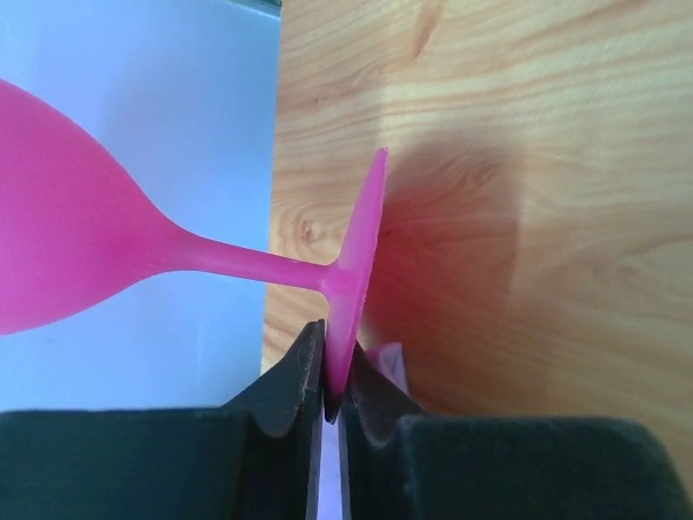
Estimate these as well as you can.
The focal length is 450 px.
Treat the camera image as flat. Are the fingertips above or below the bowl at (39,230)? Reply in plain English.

The fingertips appear below the bowl at (39,230) in the camera image.

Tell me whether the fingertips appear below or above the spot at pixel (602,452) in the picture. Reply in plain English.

In the picture, the fingertips are above the spot at pixel (602,452).

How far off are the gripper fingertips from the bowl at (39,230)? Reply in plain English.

The gap from the gripper tips to the bowl at (39,230) is around 8.7 cm.

